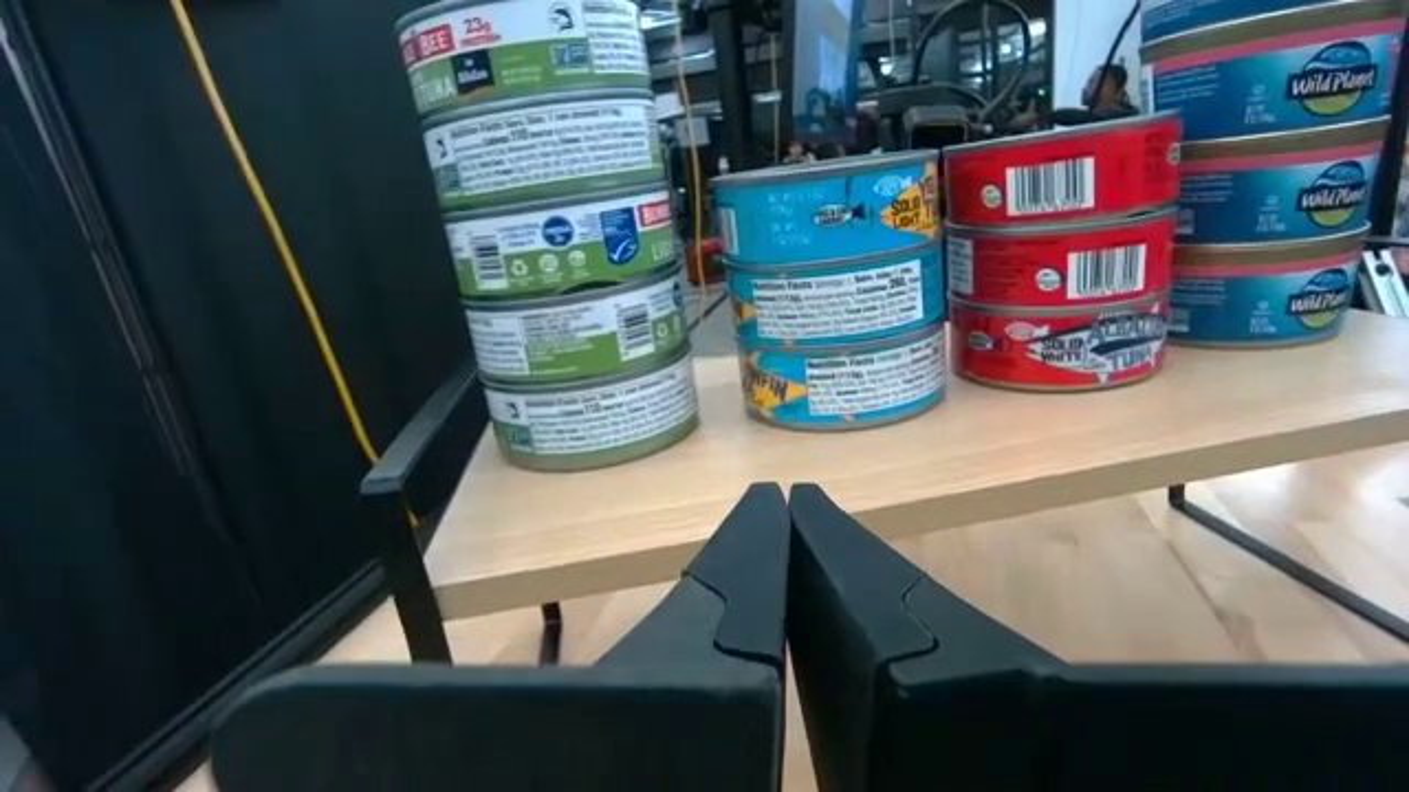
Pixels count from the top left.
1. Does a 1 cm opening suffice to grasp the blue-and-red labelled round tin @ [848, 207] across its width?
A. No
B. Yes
A.
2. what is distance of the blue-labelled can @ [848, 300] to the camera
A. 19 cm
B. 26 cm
B.
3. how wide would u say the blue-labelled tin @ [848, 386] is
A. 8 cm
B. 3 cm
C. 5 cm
B.
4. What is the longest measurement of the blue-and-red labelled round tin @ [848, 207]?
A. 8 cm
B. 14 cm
A.
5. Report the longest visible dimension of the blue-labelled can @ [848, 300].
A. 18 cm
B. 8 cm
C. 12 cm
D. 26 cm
B.
